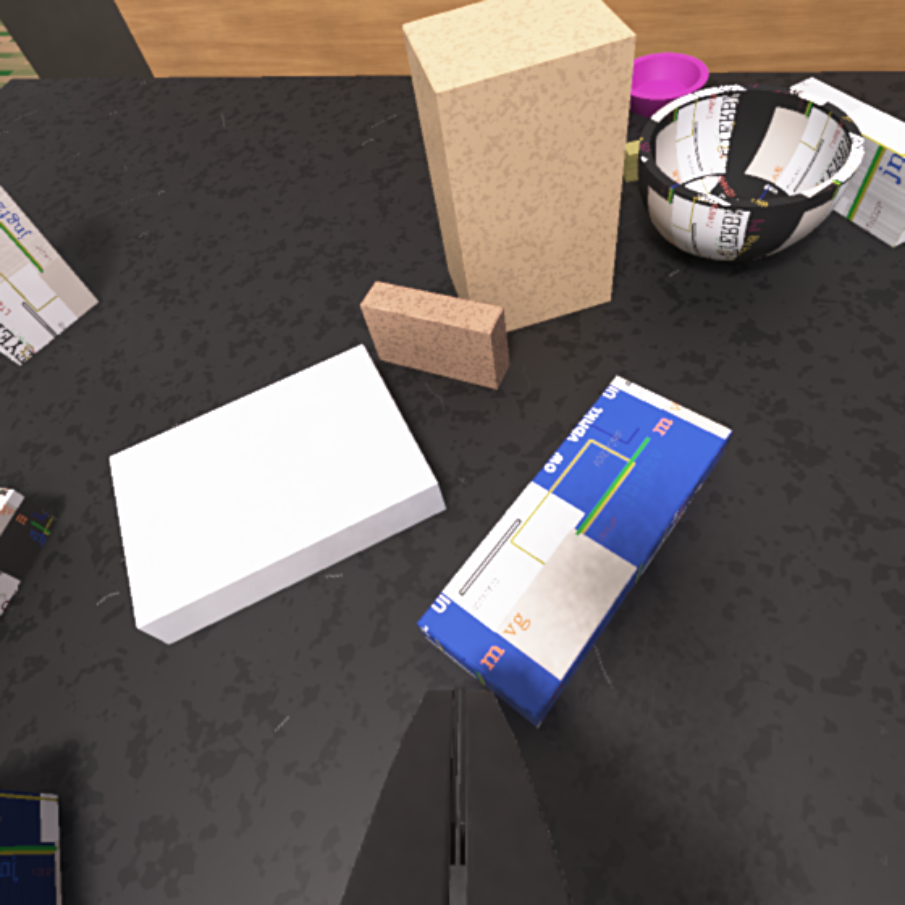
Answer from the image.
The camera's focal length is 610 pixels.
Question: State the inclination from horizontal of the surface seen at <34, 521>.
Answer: Roughly 90 degrees

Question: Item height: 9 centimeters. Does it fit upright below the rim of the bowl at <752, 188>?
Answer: Nope

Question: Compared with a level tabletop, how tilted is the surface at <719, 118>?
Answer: Roughly 83 degrees

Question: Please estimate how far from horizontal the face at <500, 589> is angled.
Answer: Roughly 0 degrees

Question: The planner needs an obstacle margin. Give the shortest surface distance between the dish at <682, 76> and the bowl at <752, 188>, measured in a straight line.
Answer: Roughly 6 centimeters

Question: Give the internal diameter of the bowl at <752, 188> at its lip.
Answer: Roughly 8 centimeters

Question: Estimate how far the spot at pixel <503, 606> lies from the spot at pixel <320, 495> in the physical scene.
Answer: Roughly 8 centimeters

